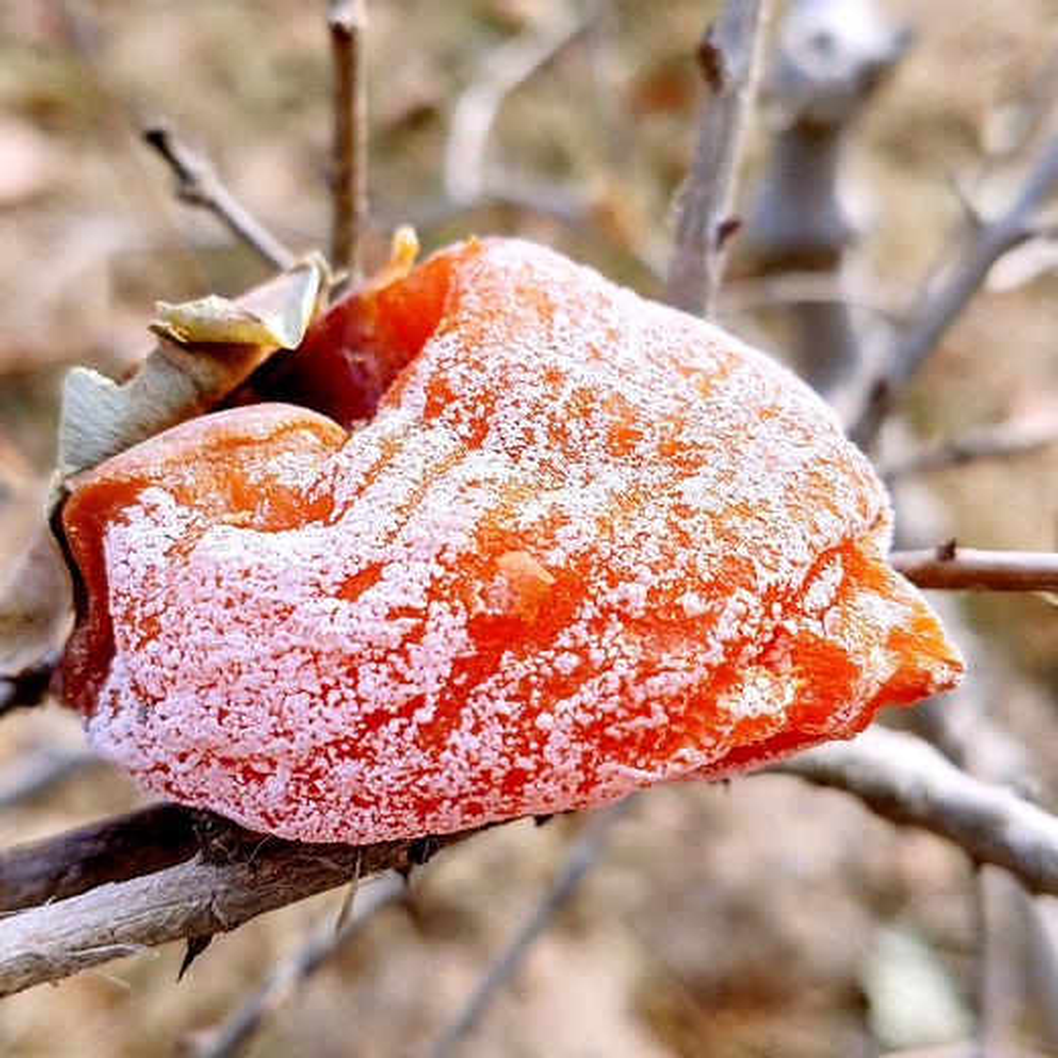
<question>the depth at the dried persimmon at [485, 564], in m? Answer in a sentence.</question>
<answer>The dried persimmon at [485, 564] has a depth from the camera of 0.129 m.</answer>
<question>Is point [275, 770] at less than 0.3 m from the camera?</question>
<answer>yep</answer>
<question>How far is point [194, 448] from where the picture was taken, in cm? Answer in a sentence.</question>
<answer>The distance between the lens and point [194, 448] is 13.7 cm.</answer>
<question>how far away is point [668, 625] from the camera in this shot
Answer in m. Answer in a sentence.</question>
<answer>The depth of point [668, 625] is 0.130 m.</answer>
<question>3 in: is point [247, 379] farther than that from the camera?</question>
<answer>yep</answer>
